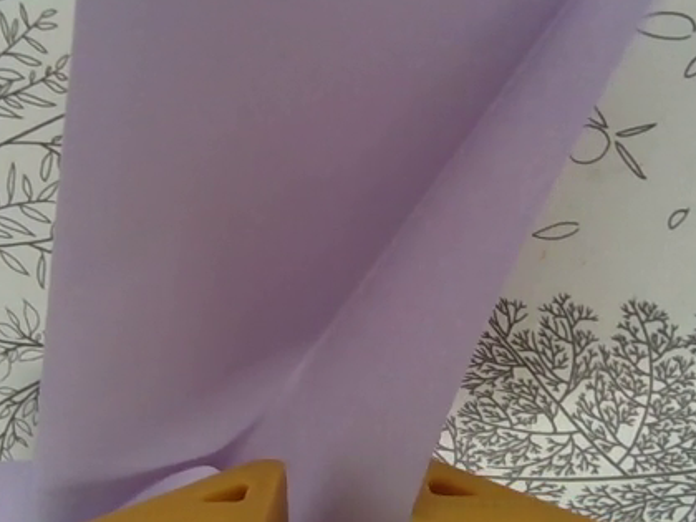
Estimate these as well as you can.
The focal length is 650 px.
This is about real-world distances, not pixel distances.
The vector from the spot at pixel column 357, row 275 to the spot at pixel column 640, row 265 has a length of 48 mm.
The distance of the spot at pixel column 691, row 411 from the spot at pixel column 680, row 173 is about 42 mm.
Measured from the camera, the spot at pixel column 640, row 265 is 111 mm away.
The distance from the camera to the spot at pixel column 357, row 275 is 116 mm.
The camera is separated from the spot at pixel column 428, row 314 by 112 mm.
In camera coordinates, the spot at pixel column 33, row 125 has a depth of 118 mm.
